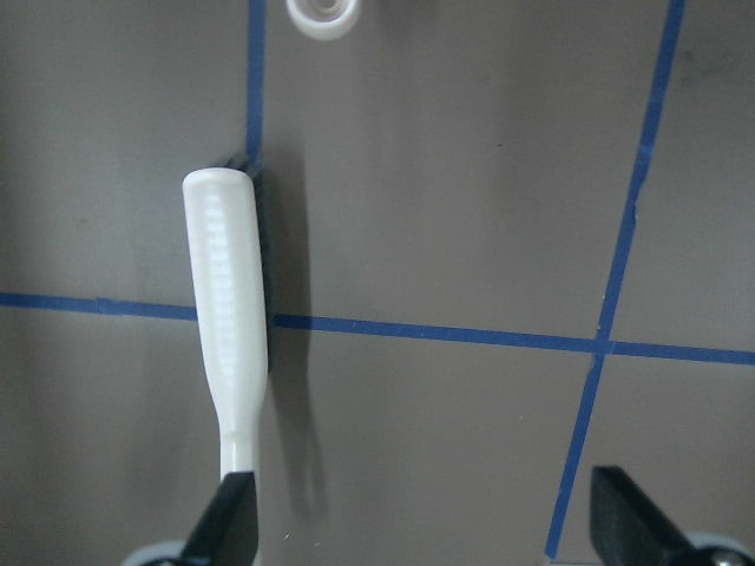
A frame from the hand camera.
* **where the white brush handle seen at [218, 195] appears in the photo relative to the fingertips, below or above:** Above.
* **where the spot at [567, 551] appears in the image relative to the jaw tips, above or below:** Below.
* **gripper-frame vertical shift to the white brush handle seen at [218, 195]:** Up: 3.7 in.
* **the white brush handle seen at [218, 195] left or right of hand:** Left.
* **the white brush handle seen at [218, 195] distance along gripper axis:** 5.6 in.
